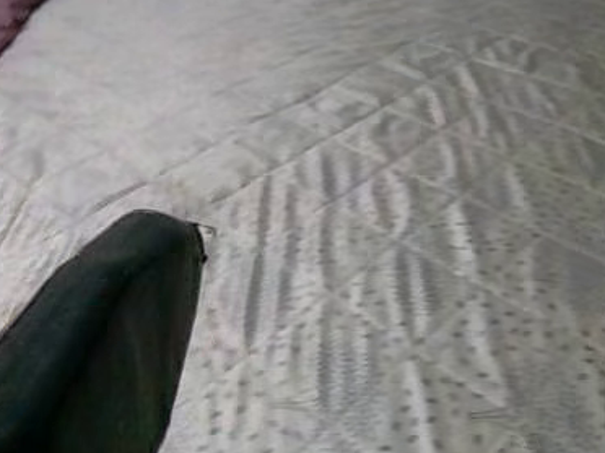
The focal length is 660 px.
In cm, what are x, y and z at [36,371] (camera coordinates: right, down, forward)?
(-2.4, 1.3, 6.4)

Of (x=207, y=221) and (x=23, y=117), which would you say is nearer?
(x=207, y=221)

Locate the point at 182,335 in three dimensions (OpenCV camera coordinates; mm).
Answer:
(-17, 16, 98)

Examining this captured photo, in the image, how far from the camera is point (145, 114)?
0.879m

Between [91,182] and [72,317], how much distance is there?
0.740 meters

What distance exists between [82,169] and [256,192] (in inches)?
8.61

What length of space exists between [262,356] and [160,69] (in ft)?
1.816

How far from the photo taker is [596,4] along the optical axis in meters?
0.993

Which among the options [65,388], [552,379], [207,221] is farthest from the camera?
[207,221]

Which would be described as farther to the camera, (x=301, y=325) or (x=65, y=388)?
(x=301, y=325)

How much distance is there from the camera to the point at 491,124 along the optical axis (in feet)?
2.563

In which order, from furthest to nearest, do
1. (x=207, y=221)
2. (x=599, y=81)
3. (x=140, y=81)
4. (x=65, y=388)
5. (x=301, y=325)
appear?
(x=140, y=81), (x=599, y=81), (x=207, y=221), (x=301, y=325), (x=65, y=388)

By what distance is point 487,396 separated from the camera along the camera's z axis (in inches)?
19.93

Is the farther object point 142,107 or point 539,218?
point 142,107

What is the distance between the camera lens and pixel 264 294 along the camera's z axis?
61.5 cm

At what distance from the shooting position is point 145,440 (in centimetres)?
8.5

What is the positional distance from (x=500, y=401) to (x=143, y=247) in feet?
1.539

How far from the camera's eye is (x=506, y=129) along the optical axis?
2.525ft

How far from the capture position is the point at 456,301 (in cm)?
58.0

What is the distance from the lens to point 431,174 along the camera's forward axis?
2.362 ft

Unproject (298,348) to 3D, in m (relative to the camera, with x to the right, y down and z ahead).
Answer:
(-0.003, 0.102, 0.564)

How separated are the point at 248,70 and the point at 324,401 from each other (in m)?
0.557

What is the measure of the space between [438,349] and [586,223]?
22.0 centimetres
